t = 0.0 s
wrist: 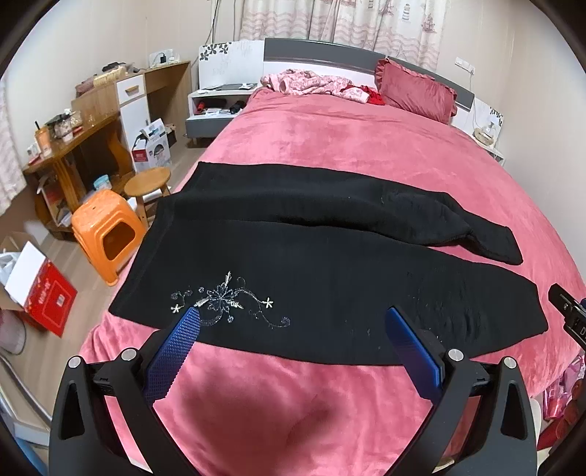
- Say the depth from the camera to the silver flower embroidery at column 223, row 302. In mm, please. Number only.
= 257
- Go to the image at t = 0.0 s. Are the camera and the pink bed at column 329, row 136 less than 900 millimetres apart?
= yes
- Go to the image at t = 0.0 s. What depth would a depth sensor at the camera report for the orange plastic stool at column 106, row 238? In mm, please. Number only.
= 685
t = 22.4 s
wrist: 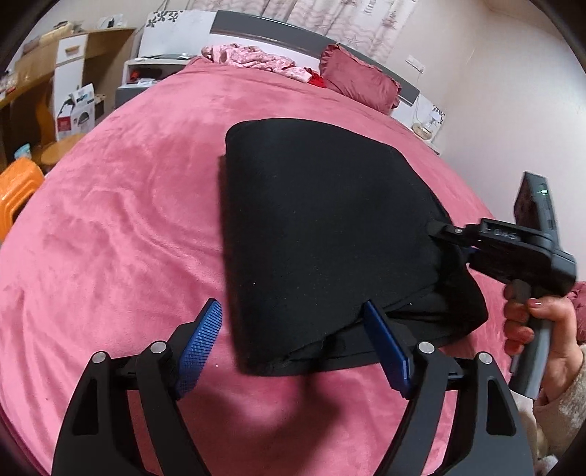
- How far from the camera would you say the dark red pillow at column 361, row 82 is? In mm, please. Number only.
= 1342
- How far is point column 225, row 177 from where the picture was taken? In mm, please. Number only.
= 236
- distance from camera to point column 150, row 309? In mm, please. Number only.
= 128
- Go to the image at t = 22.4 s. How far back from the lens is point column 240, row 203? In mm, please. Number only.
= 169
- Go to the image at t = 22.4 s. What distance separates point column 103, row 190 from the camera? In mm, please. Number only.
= 168
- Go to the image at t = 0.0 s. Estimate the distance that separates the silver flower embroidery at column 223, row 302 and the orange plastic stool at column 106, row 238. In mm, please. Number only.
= 806
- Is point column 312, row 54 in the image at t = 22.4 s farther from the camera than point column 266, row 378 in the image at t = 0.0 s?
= yes
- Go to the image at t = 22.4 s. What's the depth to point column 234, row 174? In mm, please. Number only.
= 189
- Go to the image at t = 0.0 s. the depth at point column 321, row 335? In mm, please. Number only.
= 238
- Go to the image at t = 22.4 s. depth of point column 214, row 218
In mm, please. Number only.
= 196
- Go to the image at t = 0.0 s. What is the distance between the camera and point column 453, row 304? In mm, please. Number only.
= 277
